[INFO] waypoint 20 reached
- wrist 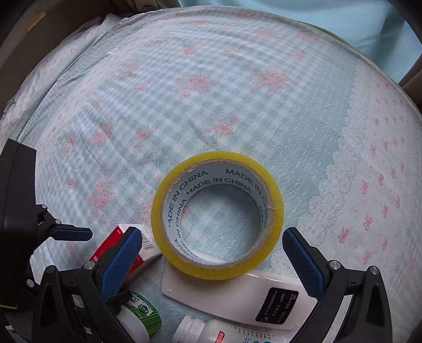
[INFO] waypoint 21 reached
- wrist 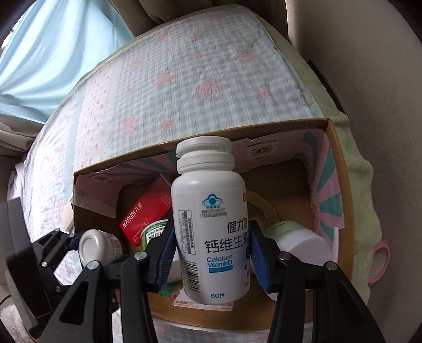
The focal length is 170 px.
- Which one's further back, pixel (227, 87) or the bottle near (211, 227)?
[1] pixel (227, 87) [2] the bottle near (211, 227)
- [1]
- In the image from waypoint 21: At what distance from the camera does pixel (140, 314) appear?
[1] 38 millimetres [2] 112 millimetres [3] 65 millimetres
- [1]
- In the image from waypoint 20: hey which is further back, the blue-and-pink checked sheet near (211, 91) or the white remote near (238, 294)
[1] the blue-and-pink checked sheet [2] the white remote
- [1]
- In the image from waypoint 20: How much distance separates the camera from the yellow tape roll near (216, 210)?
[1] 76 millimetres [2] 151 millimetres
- [2]
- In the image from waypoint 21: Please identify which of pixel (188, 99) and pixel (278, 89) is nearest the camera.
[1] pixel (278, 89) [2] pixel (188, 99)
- [1]
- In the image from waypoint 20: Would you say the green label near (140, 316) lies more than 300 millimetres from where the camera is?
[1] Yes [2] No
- [2]
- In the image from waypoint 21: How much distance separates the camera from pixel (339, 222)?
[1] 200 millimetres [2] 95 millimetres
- [2]
